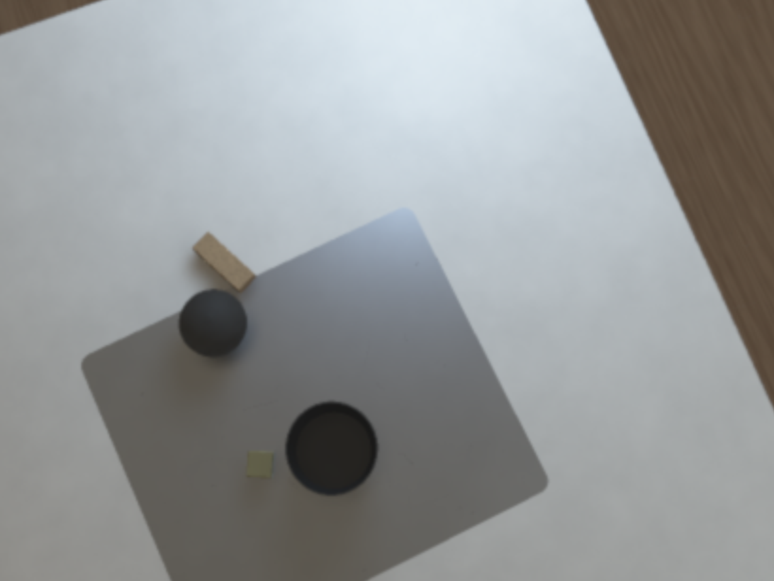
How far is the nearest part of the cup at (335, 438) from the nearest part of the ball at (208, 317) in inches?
3.8
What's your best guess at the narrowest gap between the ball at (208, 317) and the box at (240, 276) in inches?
0.4
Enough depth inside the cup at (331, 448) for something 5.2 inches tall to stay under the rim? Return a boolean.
false
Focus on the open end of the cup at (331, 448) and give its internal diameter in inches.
3.2
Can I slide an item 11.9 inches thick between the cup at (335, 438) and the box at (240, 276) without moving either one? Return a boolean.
false
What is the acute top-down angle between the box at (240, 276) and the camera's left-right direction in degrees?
42
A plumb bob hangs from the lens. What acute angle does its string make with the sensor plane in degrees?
80
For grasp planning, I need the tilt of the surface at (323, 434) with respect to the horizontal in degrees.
0
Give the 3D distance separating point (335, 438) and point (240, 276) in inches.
7.3
